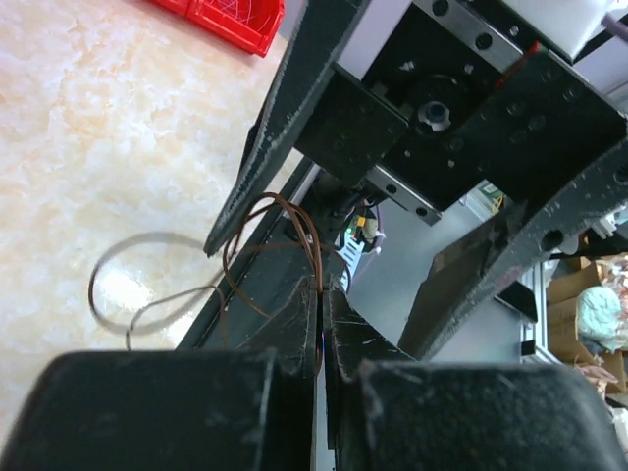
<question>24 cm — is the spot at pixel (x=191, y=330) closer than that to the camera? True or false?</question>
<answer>false</answer>
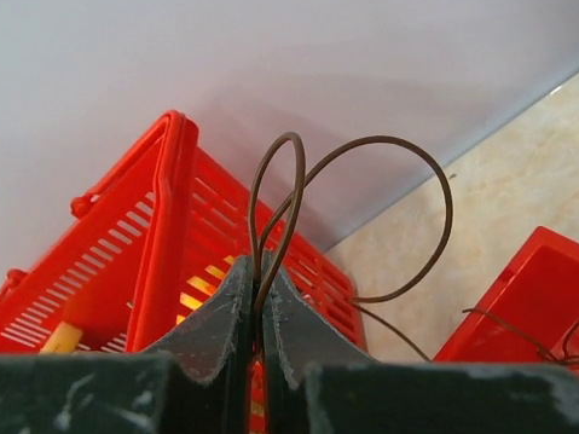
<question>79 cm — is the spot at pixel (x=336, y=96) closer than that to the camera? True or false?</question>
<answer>true</answer>
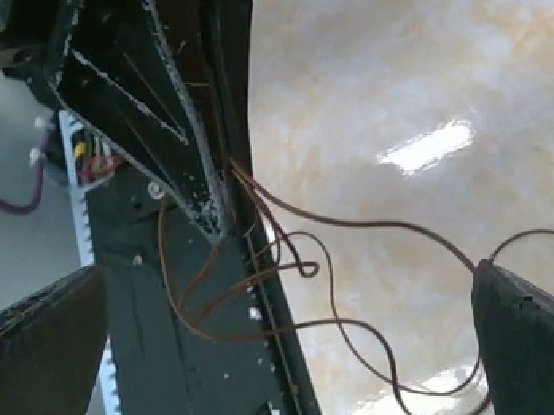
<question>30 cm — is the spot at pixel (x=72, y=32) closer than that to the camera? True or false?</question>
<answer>true</answer>
